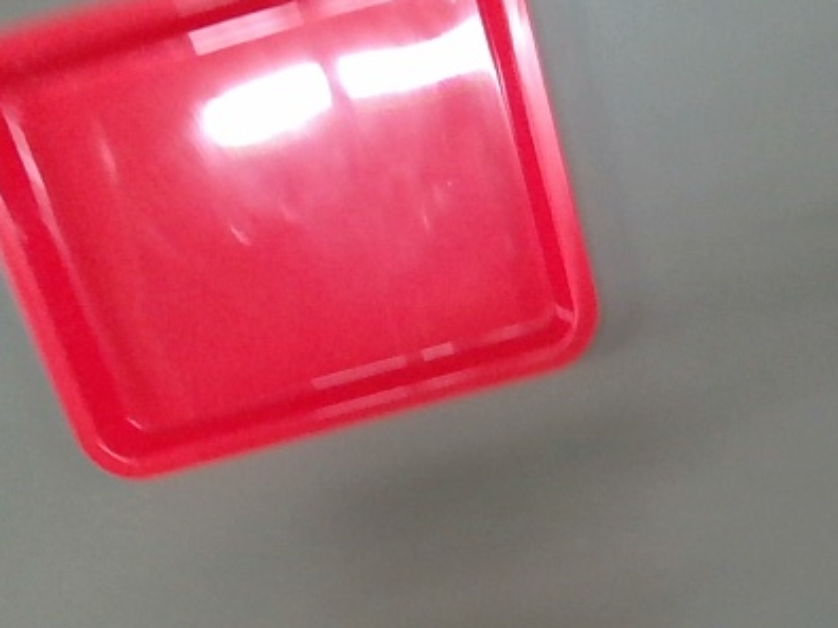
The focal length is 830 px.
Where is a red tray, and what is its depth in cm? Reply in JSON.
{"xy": [270, 185], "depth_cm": 49.6}
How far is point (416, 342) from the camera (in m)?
0.524
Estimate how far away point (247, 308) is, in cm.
51.5
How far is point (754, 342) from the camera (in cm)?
53.1
